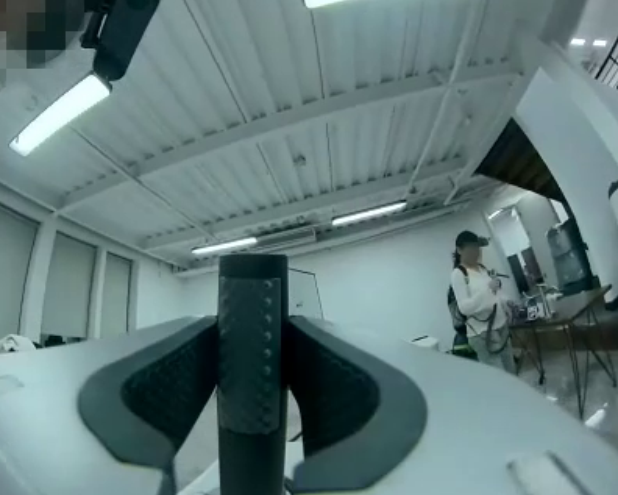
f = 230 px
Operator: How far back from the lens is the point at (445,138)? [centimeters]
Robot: 290 cm
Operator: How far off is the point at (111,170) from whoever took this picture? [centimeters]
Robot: 194 cm
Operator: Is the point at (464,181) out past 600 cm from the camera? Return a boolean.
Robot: false
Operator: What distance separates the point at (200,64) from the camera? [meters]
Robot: 1.26 m
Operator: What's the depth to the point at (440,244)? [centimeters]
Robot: 464 cm
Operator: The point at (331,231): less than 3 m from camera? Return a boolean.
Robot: false
